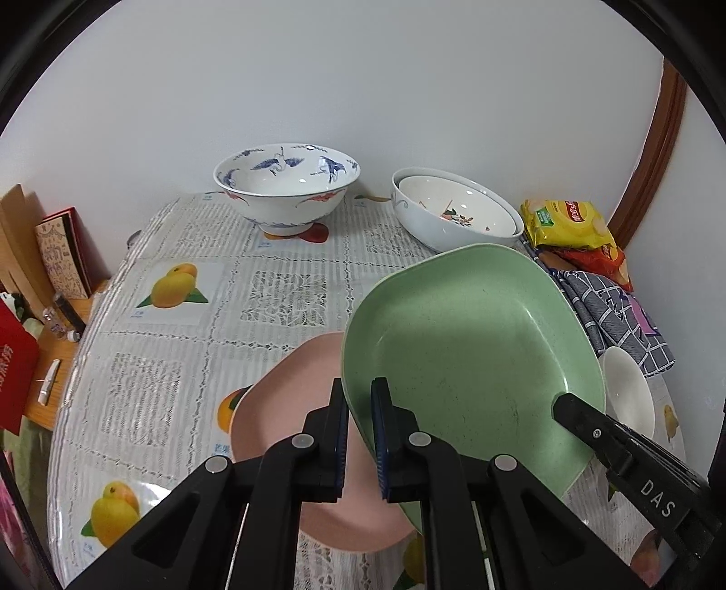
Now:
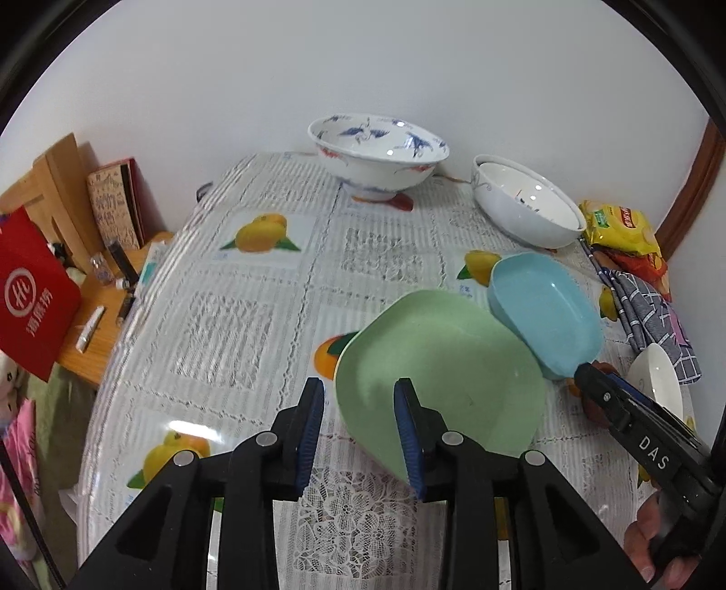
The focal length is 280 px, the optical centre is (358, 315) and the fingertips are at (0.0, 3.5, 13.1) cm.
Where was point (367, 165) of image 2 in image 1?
[267, 203]
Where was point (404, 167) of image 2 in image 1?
[303, 199]
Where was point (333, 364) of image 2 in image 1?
[230, 419]
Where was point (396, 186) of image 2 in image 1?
[304, 219]
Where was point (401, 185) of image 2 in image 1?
[309, 217]
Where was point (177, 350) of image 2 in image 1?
[105, 411]
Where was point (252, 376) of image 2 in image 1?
[165, 434]
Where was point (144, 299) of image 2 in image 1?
[78, 361]
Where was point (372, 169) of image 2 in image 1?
[272, 207]
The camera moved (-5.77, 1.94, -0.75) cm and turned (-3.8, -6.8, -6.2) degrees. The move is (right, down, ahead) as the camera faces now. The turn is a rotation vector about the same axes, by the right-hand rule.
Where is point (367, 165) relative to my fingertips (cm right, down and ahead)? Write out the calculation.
Match in image 1: (267, 203)
Lens distortion: too large to triangulate
Depth by eye: about 25.8 cm
Right of the camera: about 0.9 cm
Down from the camera: about -15.4 cm
Offset = (right, down, depth) - fingertips = (0.9, -15.4, 25.8) - (0.0, 3.5, 13.1) = (0.9, -18.9, 12.7) cm
Would closing now pinch that exact spot? no
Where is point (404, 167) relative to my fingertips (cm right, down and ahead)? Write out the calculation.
Match in image 1: (303, 199)
Lens distortion: too large to triangulate
Depth by eye: about 25.9 cm
Right of the camera: about 4.7 cm
Down from the camera: about -15.4 cm
Offset = (right, down, depth) - fingertips = (4.7, -15.4, 25.9) - (0.0, 3.5, 13.1) = (4.7, -18.9, 12.8) cm
Would closing now pinch that exact spot? no
